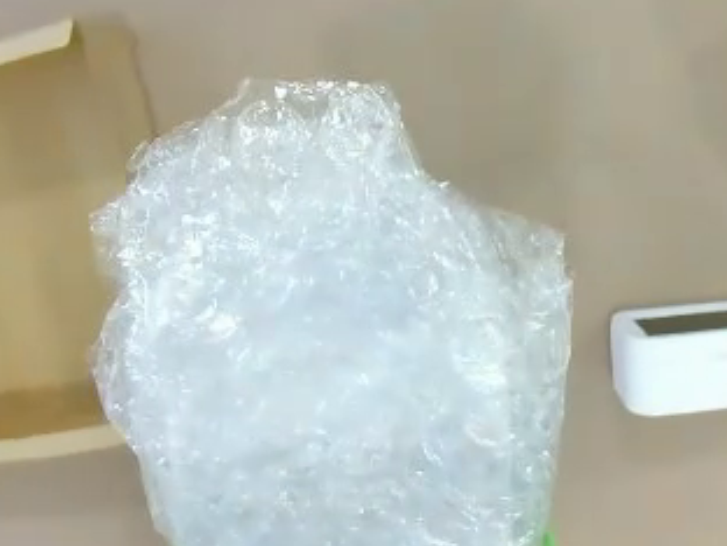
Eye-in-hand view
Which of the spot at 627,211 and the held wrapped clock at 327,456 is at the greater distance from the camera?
The spot at 627,211.

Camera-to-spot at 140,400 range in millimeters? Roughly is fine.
110 mm.

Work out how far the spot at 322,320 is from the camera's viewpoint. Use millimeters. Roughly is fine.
107 mm.

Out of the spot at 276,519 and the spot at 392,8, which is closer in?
The spot at 276,519.

